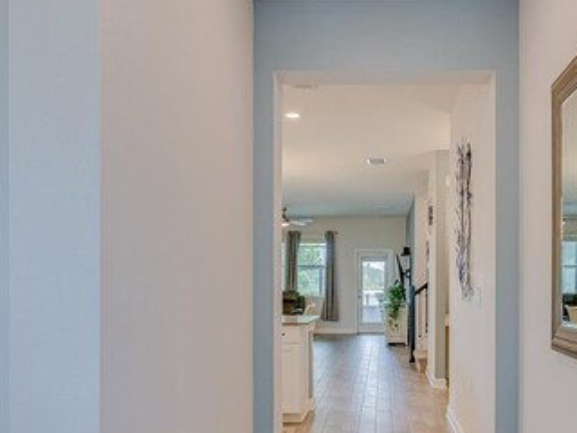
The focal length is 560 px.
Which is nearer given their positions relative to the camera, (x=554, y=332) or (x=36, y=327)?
(x=36, y=327)

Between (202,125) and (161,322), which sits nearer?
(161,322)

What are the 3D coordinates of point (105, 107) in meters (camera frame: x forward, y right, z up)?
(1.51, -0.43, 0.26)

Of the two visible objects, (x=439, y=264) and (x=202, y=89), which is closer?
(x=202, y=89)

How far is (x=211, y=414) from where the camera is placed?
7.55 feet

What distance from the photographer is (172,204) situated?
195 centimetres

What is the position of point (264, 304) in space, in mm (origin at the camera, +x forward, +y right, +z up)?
(3008, -113, -466)

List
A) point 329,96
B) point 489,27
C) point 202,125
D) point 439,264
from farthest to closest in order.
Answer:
point 439,264
point 329,96
point 489,27
point 202,125

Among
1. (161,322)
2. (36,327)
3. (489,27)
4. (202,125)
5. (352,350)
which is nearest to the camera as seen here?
(36,327)

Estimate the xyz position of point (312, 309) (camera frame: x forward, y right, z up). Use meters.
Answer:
(12.88, 0.60, -2.14)

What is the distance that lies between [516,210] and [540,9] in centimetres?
94

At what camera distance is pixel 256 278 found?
9.92 feet

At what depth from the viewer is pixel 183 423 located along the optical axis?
1.98m

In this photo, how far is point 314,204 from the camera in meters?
10.8

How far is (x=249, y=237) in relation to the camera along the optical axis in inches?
116

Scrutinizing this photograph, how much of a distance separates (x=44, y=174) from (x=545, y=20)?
2.05 metres

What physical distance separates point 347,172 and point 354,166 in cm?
37

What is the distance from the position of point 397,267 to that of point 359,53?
32.2 ft

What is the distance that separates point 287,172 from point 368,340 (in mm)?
5324

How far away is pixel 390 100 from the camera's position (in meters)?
4.36

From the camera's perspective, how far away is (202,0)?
233cm

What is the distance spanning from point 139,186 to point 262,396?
1.66 meters

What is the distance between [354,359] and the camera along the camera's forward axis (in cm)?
834
